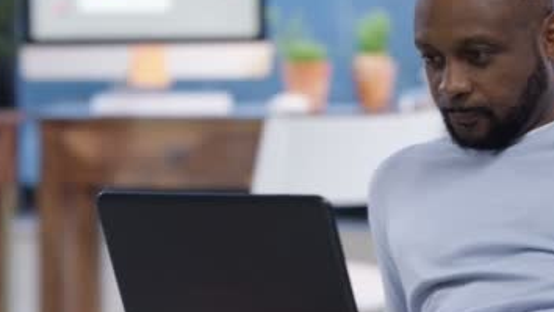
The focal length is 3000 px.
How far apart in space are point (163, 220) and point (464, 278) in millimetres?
384

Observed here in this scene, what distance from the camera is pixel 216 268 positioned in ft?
8.31

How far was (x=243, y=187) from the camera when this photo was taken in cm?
674

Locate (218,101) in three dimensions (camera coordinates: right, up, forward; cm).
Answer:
(-13, 12, 682)

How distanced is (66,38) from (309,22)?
68 centimetres

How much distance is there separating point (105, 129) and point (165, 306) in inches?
159

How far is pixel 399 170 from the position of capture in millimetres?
3083

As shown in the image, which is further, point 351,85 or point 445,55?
point 351,85

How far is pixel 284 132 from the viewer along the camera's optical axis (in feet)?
17.9

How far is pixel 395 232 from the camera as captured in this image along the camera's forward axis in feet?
9.76

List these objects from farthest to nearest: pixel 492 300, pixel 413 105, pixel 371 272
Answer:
pixel 413 105, pixel 371 272, pixel 492 300

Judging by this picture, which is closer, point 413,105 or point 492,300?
point 492,300

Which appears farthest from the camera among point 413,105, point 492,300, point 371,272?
point 413,105

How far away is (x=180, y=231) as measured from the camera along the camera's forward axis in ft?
8.35

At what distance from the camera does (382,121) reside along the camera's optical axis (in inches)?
219

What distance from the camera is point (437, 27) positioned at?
2814 millimetres

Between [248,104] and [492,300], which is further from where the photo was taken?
[248,104]

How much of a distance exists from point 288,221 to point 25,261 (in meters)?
4.85

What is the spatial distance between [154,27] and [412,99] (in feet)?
2.28

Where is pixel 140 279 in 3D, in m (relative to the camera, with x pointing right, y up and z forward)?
(-0.12, -0.11, 2.65)

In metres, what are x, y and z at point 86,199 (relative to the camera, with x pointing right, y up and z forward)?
(-0.44, -0.10, 6.96)

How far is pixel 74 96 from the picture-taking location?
7750 millimetres

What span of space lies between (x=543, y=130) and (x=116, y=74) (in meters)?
4.20
